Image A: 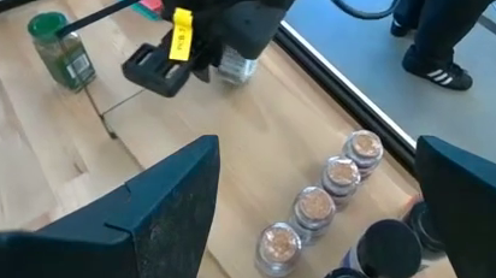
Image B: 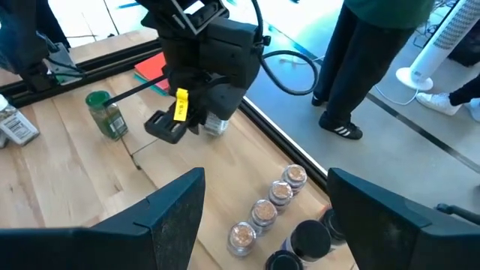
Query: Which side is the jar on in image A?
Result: left
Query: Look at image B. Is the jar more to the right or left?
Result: left
